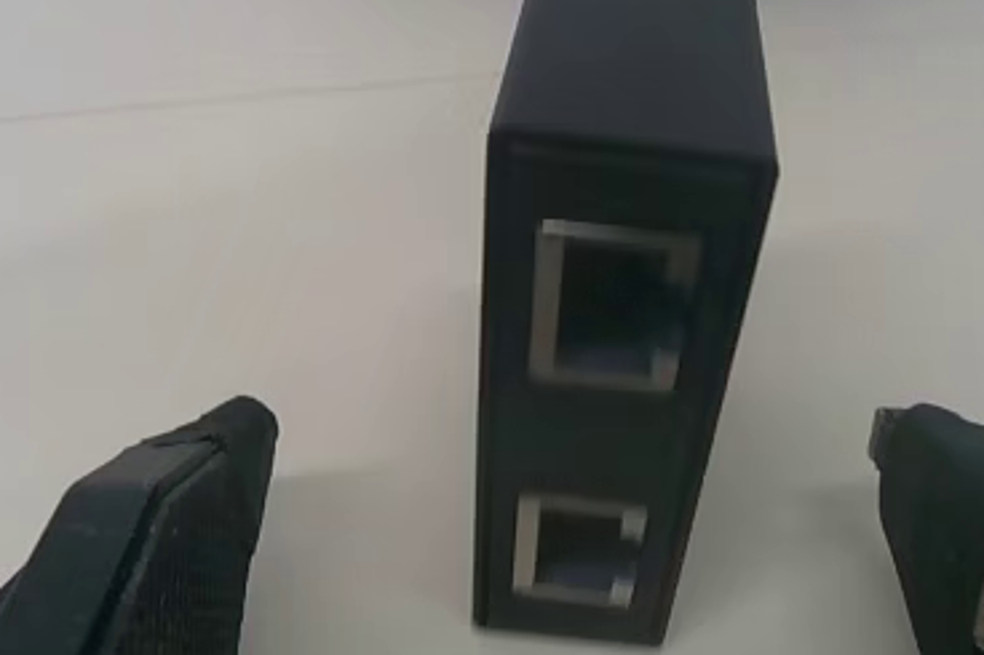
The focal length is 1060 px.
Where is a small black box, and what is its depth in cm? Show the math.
Location: (635, 172)
Opposite edges: (485, 257), (751, 285)
Span in pixels = √((751 - 485)² + (285 - 257)²) = 267 px
Physical span ≈ 1.9 cm
Depth = focal length × physical span / span in pixels = 1060 × 1.9 / 267 = 7.5 cm
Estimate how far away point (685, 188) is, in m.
0.072
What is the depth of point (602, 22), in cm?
8.7
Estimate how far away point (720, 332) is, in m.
0.077
